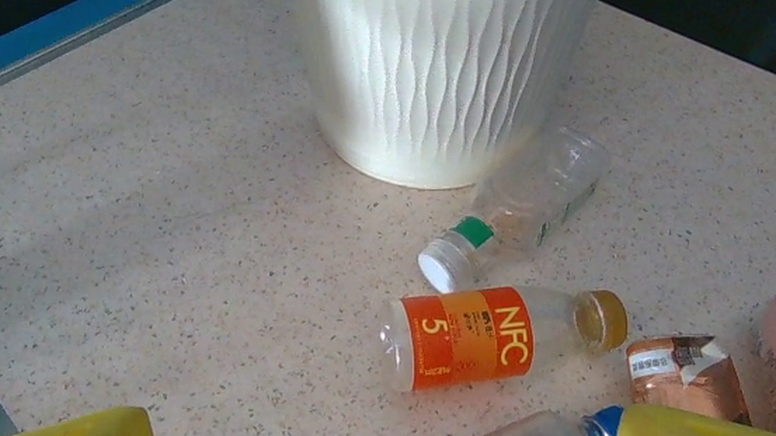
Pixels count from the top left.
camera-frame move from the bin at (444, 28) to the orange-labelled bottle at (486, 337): 0.024 m right, 0.186 m down and 0.004 m back
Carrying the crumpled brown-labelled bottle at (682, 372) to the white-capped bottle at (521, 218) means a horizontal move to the left in the frame.
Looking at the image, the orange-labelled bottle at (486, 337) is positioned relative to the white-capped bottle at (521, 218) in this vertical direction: down.
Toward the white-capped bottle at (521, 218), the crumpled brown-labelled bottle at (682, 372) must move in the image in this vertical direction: up.
